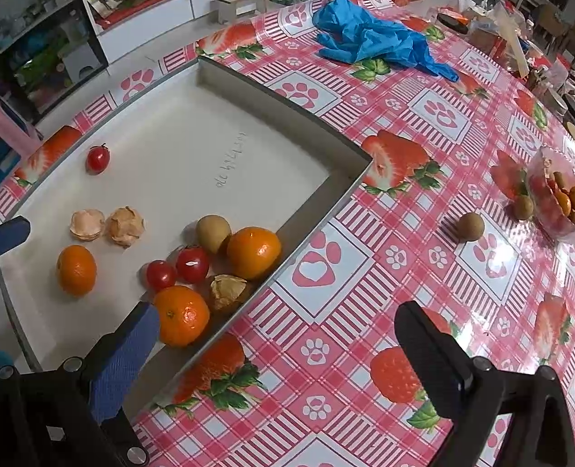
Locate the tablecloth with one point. x=375, y=233
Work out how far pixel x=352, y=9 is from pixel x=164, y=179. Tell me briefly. approx 38.7 centimetres
